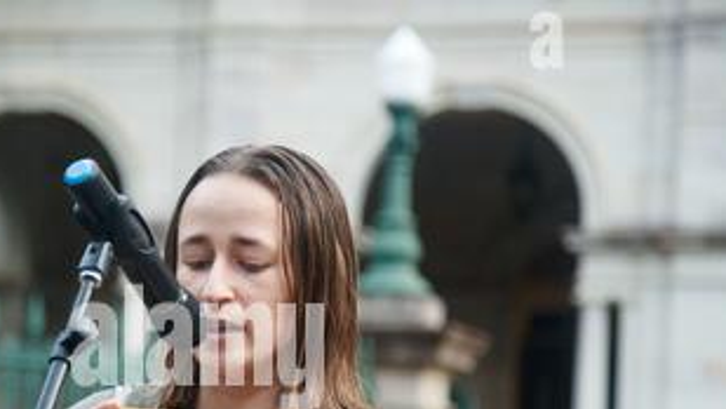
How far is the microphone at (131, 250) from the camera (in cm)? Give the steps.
Opposite edges: (66, 167), (199, 333)
Actual size across the line of sight ~ 22.5 cm
Size in pixels = sqrt((199 - 66)**2 + (333 - 167)**2) = 213 px
Focal length ~ 2610 px
Distance = focal length * actual size / size in pixels = 2610 * 22.5 / 213 = 275.7 cm
